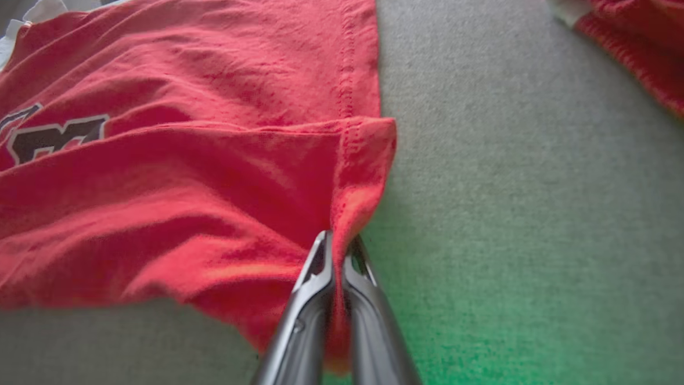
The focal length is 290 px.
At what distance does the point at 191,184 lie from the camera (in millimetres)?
125

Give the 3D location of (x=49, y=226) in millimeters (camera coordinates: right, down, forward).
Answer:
(-149, 17, 135)

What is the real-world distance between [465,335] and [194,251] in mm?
98

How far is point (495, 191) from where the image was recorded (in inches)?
3.78

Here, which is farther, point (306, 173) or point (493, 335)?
point (306, 173)

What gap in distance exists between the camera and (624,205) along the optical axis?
8.5 cm

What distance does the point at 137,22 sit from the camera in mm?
200

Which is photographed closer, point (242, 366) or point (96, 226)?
point (242, 366)

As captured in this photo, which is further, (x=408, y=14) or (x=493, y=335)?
(x=408, y=14)

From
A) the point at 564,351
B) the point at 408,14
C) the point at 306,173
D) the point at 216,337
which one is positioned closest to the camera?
the point at 564,351

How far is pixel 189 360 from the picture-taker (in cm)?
9.3

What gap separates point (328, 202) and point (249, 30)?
12.5 centimetres

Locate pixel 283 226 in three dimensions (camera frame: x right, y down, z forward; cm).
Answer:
(-2.3, 1.4, 11.1)

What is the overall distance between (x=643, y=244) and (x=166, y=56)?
0.232 m

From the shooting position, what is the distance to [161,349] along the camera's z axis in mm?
97

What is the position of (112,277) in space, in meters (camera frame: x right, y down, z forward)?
(-0.097, 0.036, 0.114)

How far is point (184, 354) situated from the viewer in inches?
3.69

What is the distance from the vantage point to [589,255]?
0.082m

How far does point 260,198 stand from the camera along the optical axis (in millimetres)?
117

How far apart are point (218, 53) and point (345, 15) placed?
72 mm

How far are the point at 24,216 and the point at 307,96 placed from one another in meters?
0.165

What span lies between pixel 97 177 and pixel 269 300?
11.5cm

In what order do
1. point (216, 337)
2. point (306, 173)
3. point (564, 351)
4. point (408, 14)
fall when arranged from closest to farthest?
point (564, 351) → point (216, 337) → point (306, 173) → point (408, 14)
